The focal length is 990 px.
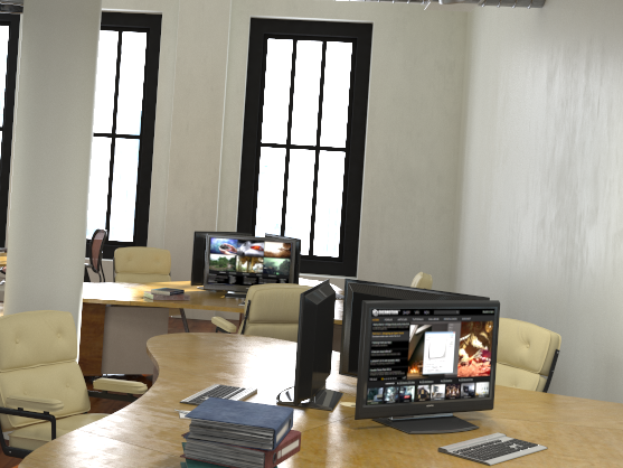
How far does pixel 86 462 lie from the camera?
3.47 m

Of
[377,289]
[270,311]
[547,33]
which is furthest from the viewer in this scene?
[547,33]

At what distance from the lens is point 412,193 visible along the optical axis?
42.4 ft

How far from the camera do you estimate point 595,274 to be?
698 centimetres

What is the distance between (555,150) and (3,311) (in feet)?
14.7

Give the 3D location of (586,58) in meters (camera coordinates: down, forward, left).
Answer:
(-1.28, 7.45, -1.97)

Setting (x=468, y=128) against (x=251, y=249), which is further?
(x=468, y=128)

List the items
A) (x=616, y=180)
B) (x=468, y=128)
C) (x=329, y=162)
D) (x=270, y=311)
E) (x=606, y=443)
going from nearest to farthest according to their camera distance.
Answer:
(x=606, y=443), (x=616, y=180), (x=270, y=311), (x=468, y=128), (x=329, y=162)

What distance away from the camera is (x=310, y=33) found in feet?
42.6

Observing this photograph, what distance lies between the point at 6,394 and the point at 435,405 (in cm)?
204

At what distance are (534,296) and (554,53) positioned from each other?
2.01 metres

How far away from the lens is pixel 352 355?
5268 mm

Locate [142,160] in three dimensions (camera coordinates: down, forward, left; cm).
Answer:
(-97, 1302, 225)

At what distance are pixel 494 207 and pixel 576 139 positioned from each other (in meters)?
2.86

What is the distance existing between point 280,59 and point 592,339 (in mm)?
14220

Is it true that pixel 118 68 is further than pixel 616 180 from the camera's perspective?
Yes

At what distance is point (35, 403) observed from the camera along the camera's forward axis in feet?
15.0

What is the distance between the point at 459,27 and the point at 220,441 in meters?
10.3

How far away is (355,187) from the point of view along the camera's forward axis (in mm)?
13091

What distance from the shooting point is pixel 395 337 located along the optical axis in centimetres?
442

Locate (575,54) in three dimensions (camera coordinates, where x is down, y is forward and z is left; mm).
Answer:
(-1365, 7755, -1972)

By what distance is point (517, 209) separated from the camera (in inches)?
371

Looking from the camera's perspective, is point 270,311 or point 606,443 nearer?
point 606,443
